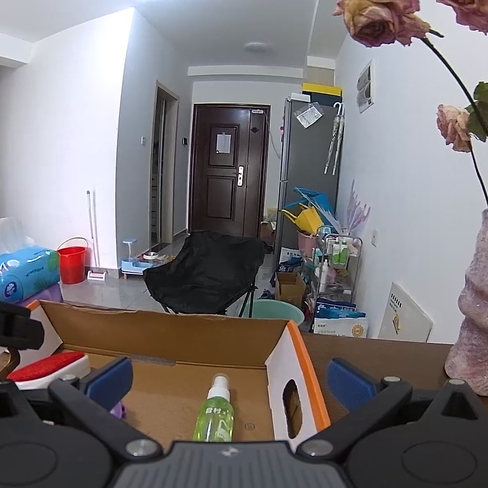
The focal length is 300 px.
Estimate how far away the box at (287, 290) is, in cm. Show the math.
Real span ≈ 21.5 cm
Opposite edges: (275, 290), (305, 291)
Span in the image = √((305 − 275)² + (291 − 290)²) = 30 px
Distance from the camera = focal length × real span ÷ span in the image = 300 × 21.5 ÷ 30 = 215.0 cm
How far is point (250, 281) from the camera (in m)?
1.452
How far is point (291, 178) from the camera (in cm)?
264.7
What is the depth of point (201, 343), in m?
0.345
